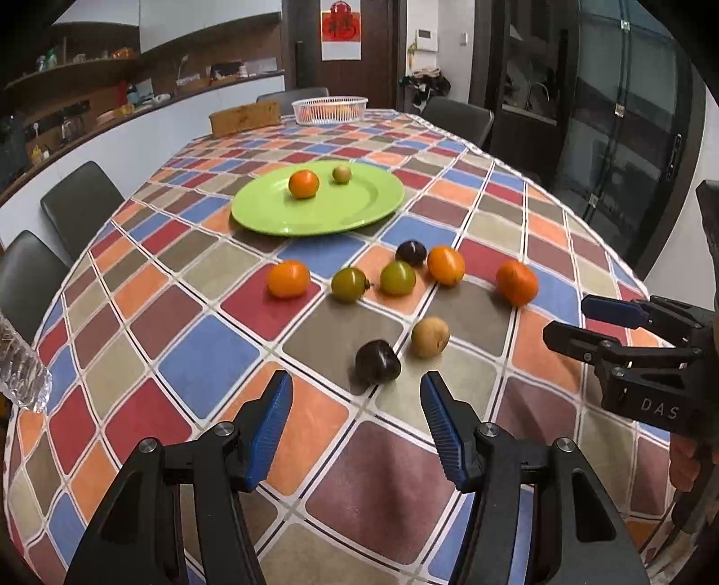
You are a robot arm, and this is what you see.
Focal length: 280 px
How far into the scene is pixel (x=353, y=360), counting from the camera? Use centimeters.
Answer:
It's about 18.3 cm away.
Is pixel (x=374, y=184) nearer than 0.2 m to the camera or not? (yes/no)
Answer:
No.
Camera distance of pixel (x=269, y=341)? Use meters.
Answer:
Approximately 0.194 m.
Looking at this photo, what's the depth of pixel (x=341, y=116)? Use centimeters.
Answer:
Estimated at 73.8 cm.
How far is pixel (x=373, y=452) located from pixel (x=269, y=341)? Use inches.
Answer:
That's roughly 4.2 in.
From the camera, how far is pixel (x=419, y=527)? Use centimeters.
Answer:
I'd estimate 10.9 cm.
